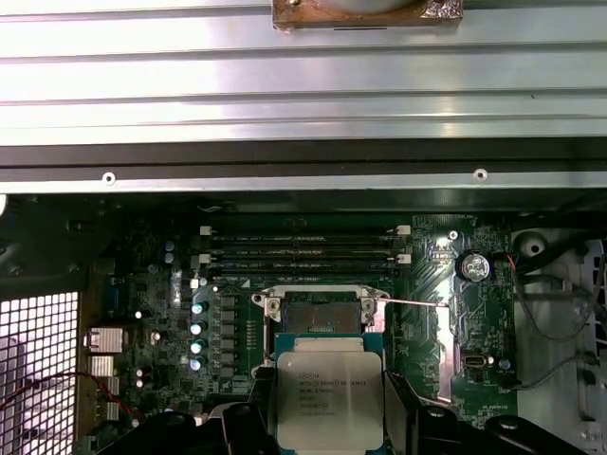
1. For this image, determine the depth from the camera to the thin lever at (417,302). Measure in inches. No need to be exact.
It's 11 inches away.
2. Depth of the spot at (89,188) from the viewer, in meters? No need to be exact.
0.14 meters.
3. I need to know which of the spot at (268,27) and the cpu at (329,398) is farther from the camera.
The spot at (268,27) is the farther one.
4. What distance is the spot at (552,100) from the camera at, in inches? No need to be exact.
About 12 inches from the camera.
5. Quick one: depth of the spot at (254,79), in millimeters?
Somewhere near 318 millimeters.
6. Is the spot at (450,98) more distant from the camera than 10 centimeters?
Yes
